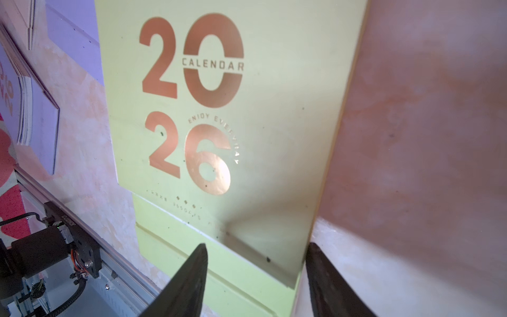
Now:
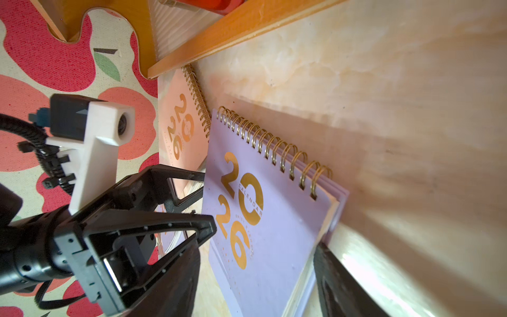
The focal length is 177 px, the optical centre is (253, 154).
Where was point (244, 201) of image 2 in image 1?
moved
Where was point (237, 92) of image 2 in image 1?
out of view
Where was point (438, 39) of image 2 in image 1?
out of view
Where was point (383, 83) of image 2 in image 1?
out of view
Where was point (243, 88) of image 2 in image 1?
out of view
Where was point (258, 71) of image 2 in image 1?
out of view
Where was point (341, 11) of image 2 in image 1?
out of view
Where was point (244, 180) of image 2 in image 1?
moved
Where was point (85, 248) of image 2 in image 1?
out of view
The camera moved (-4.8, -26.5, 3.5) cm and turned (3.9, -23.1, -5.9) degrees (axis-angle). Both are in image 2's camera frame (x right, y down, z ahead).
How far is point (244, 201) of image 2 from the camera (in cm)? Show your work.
Match in image 1: it moved, so can't triangulate
Depth ≈ 15.5 cm
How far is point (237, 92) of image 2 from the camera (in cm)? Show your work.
Match in image 1: out of view, so can't triangulate
Depth ≈ 17.3 cm
